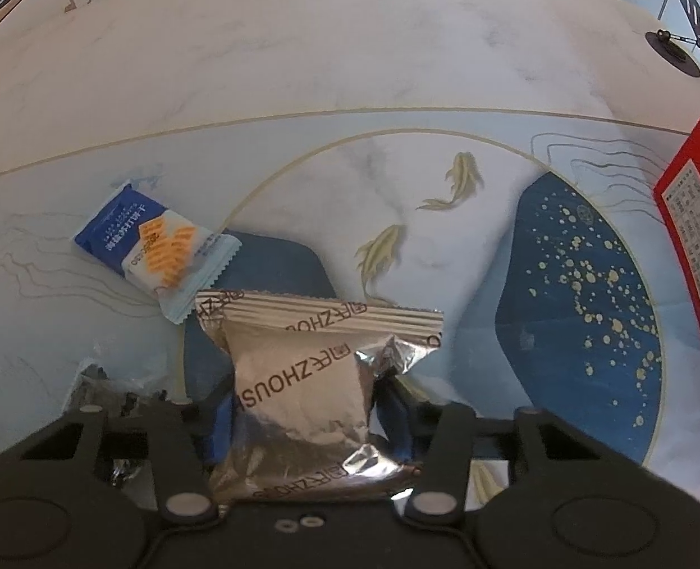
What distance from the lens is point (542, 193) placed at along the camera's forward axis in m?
0.205

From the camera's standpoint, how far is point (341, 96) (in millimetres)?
238

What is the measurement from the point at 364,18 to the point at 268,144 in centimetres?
16.2

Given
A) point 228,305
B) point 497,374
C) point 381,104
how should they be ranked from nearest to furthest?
point 228,305
point 497,374
point 381,104

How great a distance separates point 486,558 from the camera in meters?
0.046

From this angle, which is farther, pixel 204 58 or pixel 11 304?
pixel 204 58

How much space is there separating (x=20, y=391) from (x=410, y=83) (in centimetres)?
29.3

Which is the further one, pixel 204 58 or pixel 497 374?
pixel 204 58

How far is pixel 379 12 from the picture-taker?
0.958 feet

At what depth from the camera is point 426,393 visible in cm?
16.2

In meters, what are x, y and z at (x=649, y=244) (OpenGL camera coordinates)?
(0.171, 0.024, -0.191)

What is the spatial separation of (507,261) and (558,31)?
278 mm

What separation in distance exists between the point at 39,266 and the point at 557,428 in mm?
252

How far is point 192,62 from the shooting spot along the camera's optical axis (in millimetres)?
263

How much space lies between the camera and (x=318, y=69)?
0.252 metres

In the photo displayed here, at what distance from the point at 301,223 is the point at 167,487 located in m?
0.153

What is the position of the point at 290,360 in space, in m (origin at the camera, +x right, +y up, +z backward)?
(-0.016, -0.020, -0.108)

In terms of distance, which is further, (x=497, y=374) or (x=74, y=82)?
(x=74, y=82)

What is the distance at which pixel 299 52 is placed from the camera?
0.263m

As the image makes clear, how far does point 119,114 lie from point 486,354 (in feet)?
0.902

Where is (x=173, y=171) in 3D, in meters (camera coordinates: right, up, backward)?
(-0.099, 0.065, -0.214)

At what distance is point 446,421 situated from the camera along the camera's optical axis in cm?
8.5

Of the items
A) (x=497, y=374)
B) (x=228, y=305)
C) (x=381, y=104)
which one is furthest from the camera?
(x=381, y=104)
